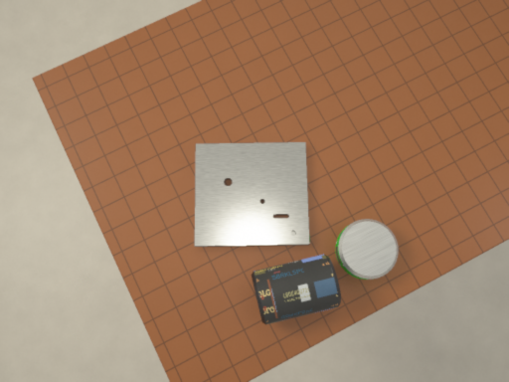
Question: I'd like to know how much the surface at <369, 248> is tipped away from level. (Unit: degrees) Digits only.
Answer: 0

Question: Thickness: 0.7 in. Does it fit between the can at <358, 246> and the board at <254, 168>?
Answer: yes

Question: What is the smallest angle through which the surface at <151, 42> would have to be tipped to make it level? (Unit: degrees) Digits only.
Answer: 0

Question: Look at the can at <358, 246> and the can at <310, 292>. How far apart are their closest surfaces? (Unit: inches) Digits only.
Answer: 0.7

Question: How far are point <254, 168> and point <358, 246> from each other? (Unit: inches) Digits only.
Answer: 7.5

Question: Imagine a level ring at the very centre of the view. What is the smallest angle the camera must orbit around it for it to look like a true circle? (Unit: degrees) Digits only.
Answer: 12

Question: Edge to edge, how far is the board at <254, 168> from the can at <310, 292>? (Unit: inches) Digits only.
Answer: 1.0

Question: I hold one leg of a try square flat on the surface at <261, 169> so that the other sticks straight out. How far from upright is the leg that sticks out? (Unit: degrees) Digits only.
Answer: 0

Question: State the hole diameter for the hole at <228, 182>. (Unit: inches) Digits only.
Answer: 0.5

